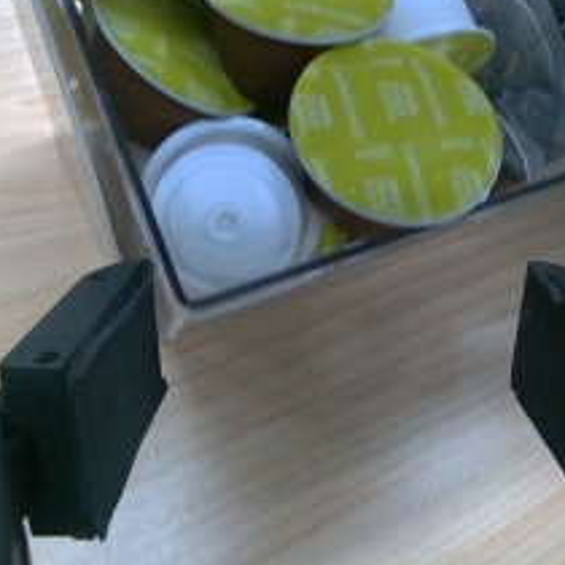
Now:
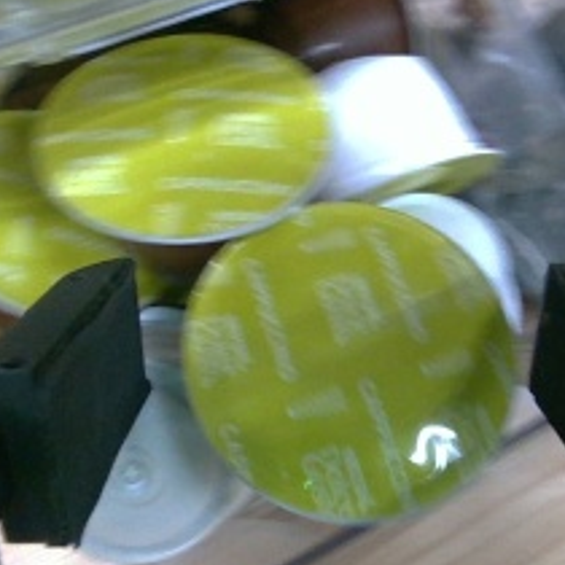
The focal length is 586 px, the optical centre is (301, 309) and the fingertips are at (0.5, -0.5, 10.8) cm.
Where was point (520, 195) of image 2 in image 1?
[505, 93]
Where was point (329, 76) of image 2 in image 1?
out of view
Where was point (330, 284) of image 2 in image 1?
[388, 86]
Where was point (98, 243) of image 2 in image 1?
[211, 65]
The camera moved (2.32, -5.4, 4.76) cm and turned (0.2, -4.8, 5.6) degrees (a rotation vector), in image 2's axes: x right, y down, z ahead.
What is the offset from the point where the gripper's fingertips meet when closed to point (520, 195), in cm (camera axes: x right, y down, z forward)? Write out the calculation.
Match in image 1: (505, 93)
Lens distortion: small
Corrected for the turn = (505, 93) rotated by (-0.2, 4.8, -5.6) degrees = (538, 67)
Shift in y = 67 - 195 = -128 px
Pixels from centre = 67 - 309 = -242 px
Depth = (focal length · move down - pixels from centre · move ahead) / shift = (586 · (-5.4) - (-242) · 4.76) / (-128) = (-3164.4 - (-1151.92)) / (-128) = -2012.48 / (-128) = 15.7 cm
Right of the camera = (x - centre x) · depth / focal length = (520 - 301) · 15.7 / 586 = 5.9 cm
Down from the camera = (y - centre y) · depth / focal length = (195 - 309) · 15.7 / 586 = -3.1 cm
Offset = (right, down, depth) - fingertips = (5.9, -3.1, 15.7) - (0.5, -0.5, 10.8) = (5.4, -2.6, 4.9) cm
Between the fingers? no
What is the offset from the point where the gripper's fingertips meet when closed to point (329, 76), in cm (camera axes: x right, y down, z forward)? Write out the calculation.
Match in image 1: out of view, so can't triangulate
Depth ≈ 12.5 cm
Right of the camera = (x - centre x) · depth / focal length = (329 - 301) · 12.5 / 586 = 0.6 cm
Down from the camera = (y - centre y) · depth / focal length = (76 - 309) · 12.5 / 586 = -5.0 cm
Offset = (right, down, depth) - fingertips = (0.6, -5.0, 12.5) - (0.5, -0.5, 10.8) = (0.1, -4.5, 1.7) cm
Between the fingers? no
